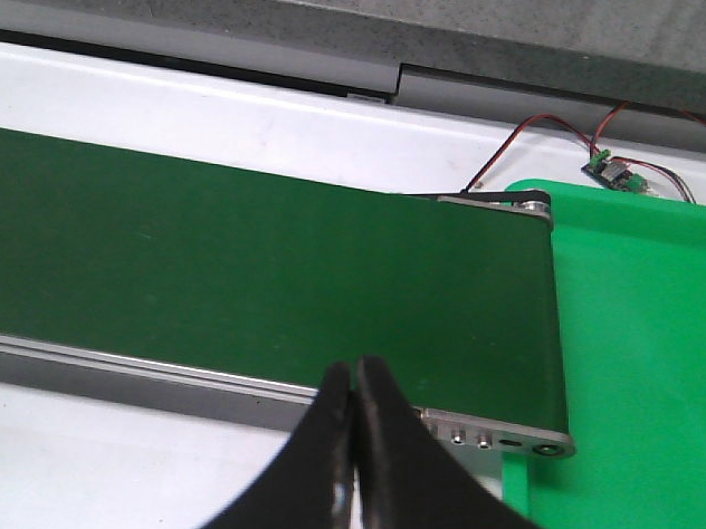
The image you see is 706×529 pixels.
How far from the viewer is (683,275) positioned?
43.3 centimetres

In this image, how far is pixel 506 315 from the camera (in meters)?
0.32

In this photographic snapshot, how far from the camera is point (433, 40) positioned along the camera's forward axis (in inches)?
18.10

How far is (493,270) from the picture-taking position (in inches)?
13.40

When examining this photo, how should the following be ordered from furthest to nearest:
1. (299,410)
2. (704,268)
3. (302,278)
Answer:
(704,268), (302,278), (299,410)

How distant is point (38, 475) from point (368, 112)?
0.39m

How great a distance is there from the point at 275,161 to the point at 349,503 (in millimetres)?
430

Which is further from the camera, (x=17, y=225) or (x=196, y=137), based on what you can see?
(x=196, y=137)

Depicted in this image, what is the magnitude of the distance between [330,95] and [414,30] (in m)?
0.12

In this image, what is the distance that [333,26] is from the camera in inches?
18.26

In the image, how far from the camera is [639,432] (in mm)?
353

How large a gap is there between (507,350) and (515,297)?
0.04 m

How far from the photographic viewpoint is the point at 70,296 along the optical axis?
30.5 centimetres

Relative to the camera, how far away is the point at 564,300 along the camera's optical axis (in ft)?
1.34

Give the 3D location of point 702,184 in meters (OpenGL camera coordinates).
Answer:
(0.316, 0.072, -0.502)

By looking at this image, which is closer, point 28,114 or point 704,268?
point 704,268

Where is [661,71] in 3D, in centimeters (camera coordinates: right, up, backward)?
(25.1, 15.7, -45.0)
